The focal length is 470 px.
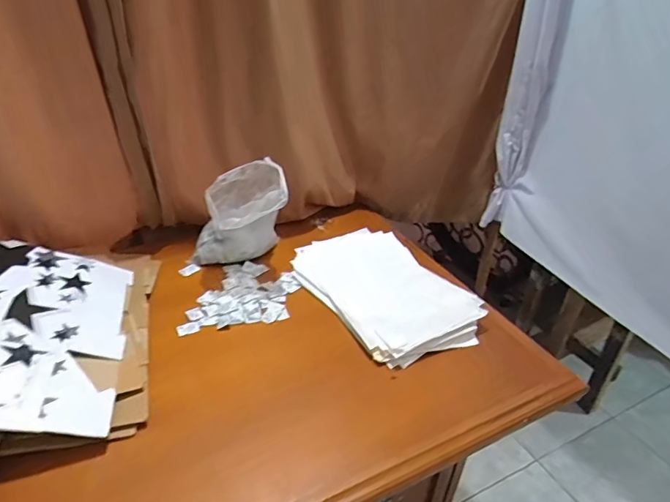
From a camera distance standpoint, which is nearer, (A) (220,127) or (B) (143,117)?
(B) (143,117)

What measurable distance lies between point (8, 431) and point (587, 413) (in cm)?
188.0

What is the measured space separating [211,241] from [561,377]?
77.8 cm

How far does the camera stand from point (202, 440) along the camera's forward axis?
73.6 centimetres

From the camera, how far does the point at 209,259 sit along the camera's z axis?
3.542 ft

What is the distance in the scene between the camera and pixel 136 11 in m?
0.836

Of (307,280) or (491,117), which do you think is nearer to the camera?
(307,280)

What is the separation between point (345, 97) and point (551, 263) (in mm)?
704

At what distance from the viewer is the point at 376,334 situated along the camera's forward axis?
0.880 metres

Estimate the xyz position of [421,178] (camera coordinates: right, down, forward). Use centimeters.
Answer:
(24.9, -20.9, 137.1)

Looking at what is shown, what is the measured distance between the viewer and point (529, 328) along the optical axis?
2.096 metres

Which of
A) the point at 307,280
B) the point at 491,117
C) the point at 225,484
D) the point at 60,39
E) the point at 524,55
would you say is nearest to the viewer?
the point at 225,484

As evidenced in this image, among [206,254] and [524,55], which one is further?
[524,55]

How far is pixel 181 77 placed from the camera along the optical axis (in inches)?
37.52

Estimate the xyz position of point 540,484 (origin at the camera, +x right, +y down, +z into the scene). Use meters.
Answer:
(0.670, 0.765, 1.555)

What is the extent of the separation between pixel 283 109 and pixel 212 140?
180 mm

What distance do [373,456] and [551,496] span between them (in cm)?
115.1

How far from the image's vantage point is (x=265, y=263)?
44.82 inches

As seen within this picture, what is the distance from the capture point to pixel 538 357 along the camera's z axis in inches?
35.29

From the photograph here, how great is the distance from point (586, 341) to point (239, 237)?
1.432 meters

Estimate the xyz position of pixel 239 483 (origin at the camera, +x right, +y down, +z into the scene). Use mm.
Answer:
(-147, 355, 719)

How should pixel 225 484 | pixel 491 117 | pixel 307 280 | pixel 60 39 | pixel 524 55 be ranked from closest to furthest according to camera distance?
pixel 225 484
pixel 60 39
pixel 307 280
pixel 524 55
pixel 491 117

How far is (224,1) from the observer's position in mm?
932
